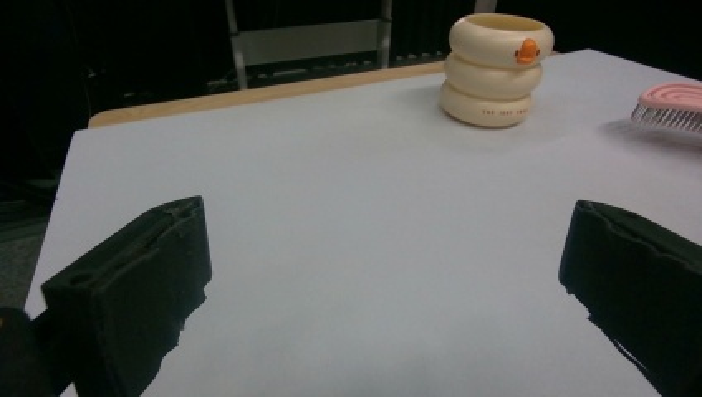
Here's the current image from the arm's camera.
Of pixel [578, 187] and pixel [363, 22], which lies nearer to the camera? pixel [578, 187]
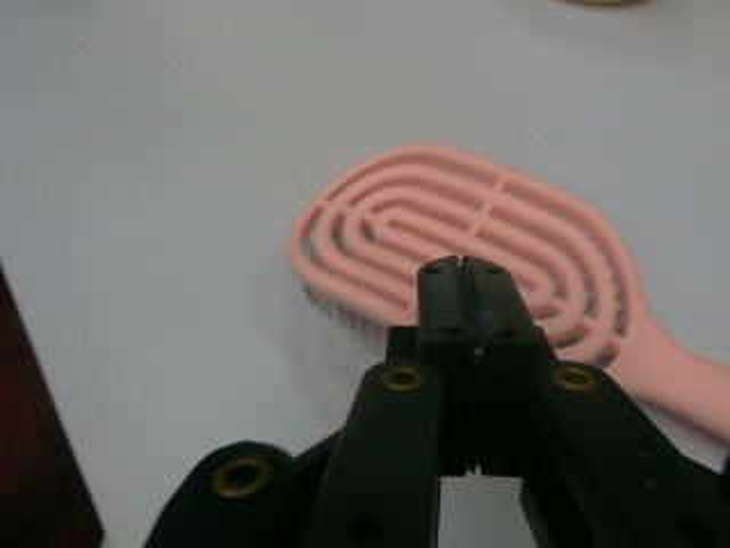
Of pixel [553, 453] and pixel [128, 131], which lies nearer to the camera? pixel [553, 453]
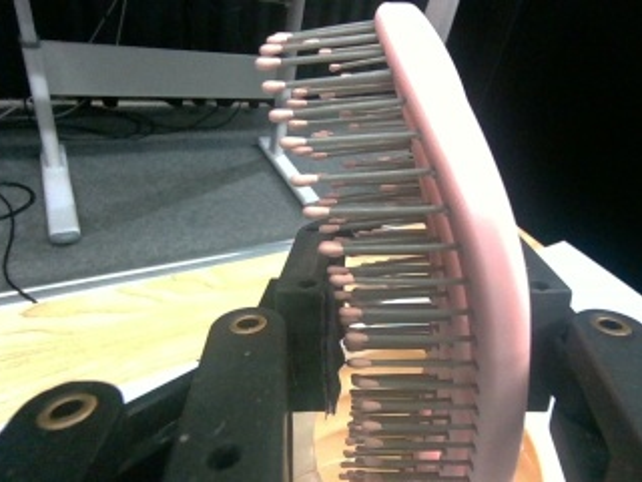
Of pixel [510, 316] and pixel [49, 149], which lies nearer to the camera? pixel [510, 316]
